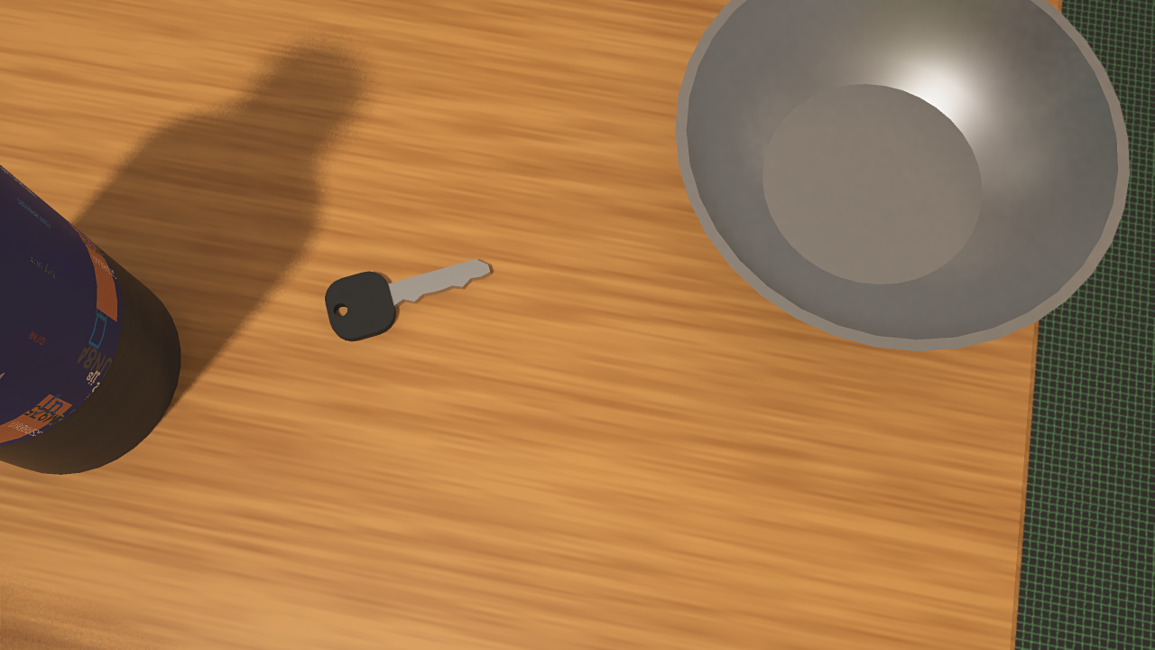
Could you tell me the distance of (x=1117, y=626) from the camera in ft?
3.583

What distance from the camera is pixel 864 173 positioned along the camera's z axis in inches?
12.27

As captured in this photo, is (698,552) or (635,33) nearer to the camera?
(698,552)

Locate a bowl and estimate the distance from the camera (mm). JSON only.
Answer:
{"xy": [903, 162], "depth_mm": 313}

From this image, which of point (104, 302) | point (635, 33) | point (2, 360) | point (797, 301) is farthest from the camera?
point (635, 33)

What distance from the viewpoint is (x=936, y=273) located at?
302mm

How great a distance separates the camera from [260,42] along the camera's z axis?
13.02 inches

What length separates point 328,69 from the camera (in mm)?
328

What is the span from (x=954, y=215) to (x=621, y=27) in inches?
4.56

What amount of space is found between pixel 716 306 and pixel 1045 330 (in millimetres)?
1005

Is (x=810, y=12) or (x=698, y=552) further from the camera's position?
(x=810, y=12)

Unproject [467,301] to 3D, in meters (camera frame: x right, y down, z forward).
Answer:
(-0.032, -0.007, 0.305)

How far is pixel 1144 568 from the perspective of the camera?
1.109 meters

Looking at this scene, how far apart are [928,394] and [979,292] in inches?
1.22

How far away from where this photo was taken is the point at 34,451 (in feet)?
0.865

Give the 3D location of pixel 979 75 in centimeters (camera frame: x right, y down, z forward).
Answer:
(11.8, -7.3, 31.1)

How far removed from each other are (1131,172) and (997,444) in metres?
1.109

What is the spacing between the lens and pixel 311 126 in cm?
32.2
